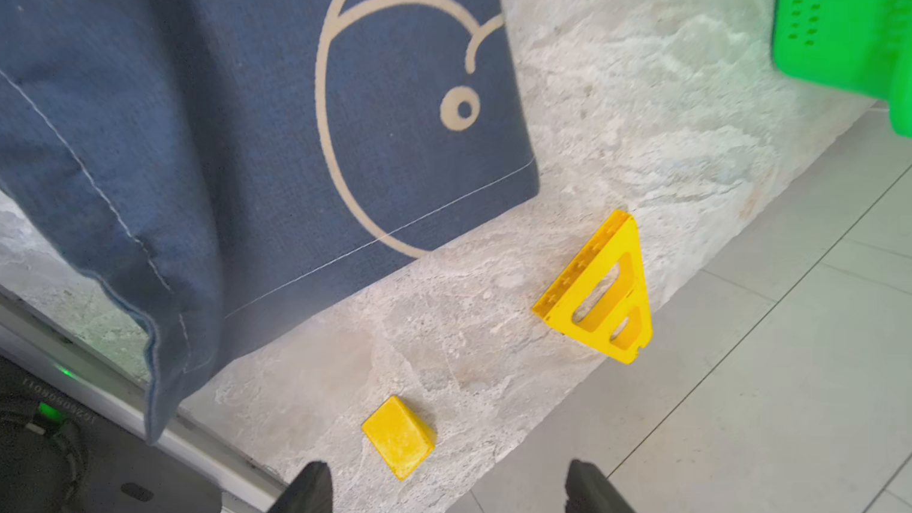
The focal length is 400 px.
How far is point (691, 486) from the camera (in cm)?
32.4
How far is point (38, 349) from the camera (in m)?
0.167
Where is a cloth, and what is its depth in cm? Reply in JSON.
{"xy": [170, 87], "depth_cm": 13.7}
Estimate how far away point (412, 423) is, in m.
0.265
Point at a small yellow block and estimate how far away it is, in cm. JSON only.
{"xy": [400, 437], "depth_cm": 26.4}
